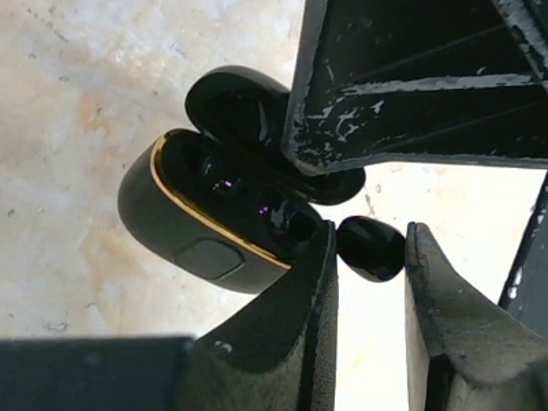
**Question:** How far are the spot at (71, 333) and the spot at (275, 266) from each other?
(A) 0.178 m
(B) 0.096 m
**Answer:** (B) 0.096 m

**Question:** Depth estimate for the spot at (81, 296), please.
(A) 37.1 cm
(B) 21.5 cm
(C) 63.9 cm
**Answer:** (B) 21.5 cm

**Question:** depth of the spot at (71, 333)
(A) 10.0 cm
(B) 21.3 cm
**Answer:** (B) 21.3 cm

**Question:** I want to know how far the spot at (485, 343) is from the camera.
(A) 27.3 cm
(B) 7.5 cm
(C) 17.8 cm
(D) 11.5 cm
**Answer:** (B) 7.5 cm

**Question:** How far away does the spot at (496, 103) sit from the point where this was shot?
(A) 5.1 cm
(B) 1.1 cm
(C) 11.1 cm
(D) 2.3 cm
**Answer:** (C) 11.1 cm

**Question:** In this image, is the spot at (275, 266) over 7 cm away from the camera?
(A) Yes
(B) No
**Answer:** (A) Yes

